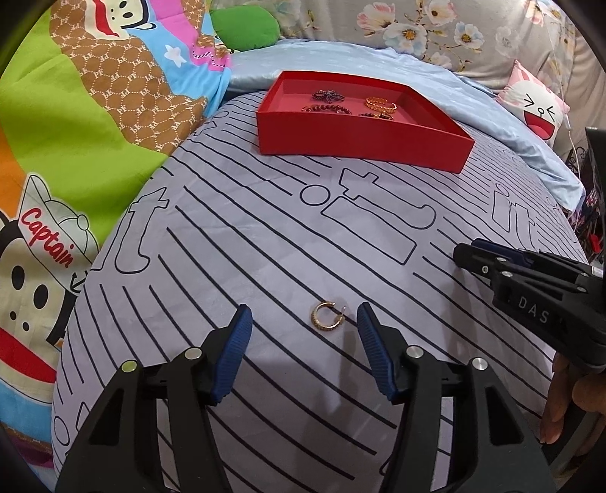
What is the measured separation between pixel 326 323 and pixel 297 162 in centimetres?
15.9

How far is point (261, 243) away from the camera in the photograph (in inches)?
6.35

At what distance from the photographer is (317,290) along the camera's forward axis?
0.142 meters

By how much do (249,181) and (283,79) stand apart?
0.282m

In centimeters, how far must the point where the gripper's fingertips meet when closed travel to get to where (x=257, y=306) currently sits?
2.7

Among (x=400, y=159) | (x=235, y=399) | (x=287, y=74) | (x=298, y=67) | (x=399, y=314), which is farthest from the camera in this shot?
(x=298, y=67)

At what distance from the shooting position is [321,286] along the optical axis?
14.4 centimetres

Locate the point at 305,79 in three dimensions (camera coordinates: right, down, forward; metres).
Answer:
(0.004, -0.303, 0.344)

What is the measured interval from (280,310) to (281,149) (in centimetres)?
16.3

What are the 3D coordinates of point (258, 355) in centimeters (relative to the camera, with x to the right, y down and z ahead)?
(-2.5, 6.0, 11.6)

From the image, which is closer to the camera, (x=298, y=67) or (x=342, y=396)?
(x=342, y=396)

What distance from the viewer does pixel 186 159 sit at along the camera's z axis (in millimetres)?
224

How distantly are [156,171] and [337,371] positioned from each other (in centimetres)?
25.9

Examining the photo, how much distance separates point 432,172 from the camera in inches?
8.91

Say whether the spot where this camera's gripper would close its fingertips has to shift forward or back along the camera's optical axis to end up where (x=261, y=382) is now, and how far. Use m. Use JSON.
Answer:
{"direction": "back", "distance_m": 0.023}

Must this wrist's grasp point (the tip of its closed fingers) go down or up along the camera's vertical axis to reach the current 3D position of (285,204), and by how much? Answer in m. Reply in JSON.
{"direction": "up", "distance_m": 0.068}

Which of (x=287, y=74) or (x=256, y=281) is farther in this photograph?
(x=287, y=74)

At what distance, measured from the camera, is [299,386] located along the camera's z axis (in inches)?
4.22

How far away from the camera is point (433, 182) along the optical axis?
8.43 inches

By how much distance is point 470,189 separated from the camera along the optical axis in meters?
0.214

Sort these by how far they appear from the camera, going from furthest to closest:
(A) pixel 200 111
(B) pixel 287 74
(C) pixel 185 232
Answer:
1. (B) pixel 287 74
2. (A) pixel 200 111
3. (C) pixel 185 232

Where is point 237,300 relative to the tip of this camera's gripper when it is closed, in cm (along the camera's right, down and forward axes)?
(-4.0, -0.2, 0.5)

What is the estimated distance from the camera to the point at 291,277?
0.147m

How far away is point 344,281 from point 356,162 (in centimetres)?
13.8

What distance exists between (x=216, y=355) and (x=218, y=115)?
35.1 cm

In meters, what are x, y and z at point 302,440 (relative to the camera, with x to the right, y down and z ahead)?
(-0.001, 0.099, 0.088)
